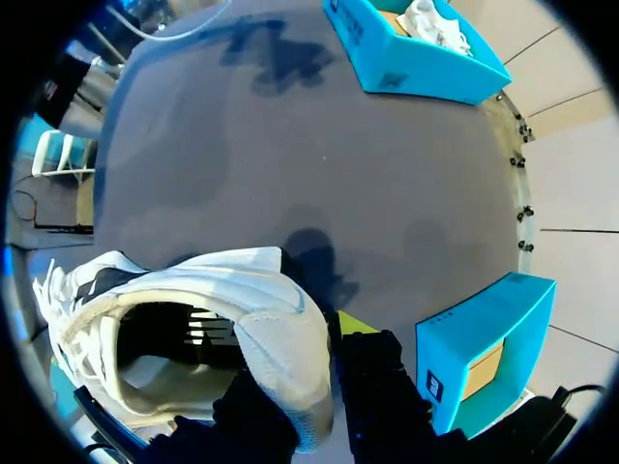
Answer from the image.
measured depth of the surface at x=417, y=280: 29.9 cm
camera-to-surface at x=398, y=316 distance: 29.8 cm
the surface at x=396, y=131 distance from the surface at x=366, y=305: 28.3 cm
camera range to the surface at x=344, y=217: 28.4 cm
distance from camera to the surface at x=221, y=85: 25.7 cm
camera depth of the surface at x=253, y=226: 27.3 cm
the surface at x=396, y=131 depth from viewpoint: 28.7 cm
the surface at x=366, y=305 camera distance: 29.2 cm
